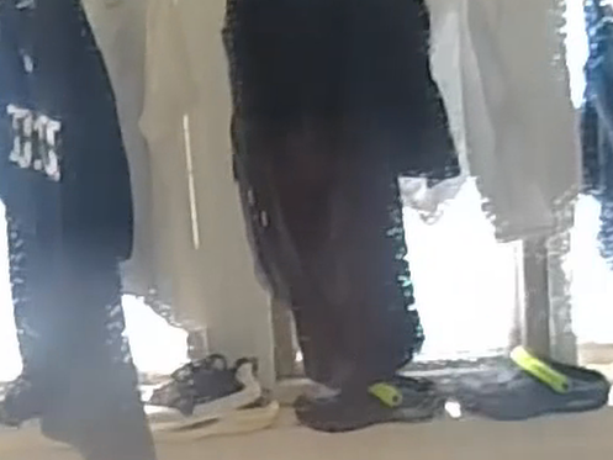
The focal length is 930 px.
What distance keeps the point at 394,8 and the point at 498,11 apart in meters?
0.14

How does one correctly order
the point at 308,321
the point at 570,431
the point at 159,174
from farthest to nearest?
1. the point at 570,431
2. the point at 308,321
3. the point at 159,174

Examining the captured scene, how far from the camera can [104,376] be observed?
50.40 inches

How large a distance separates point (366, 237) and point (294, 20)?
313 millimetres

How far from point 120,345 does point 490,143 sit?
57.9cm

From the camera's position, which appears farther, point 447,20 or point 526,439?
point 526,439

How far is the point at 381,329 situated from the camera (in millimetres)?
1303

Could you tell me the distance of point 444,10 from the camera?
134.0 centimetres

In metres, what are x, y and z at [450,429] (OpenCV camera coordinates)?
(0.282, 0.395, 1.899)

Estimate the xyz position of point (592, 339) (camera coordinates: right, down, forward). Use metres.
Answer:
(0.574, 0.221, 1.969)

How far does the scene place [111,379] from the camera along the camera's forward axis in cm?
126.9

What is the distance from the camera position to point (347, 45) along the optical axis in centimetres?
125.3

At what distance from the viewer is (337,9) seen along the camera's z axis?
1.25 metres

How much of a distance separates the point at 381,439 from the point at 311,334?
0.65 m

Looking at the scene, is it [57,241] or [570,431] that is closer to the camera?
[57,241]

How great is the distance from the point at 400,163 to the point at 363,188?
64 millimetres

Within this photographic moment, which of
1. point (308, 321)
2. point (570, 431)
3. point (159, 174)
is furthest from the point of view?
point (570, 431)

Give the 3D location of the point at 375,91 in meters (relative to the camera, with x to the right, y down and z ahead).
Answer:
(0.090, -0.183, 1.245)

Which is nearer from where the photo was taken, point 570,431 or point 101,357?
point 101,357

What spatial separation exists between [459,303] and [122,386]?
88.6 centimetres

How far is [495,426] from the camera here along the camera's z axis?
186.6 centimetres

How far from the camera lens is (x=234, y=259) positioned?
72.17 inches

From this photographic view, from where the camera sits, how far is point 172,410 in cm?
180.5
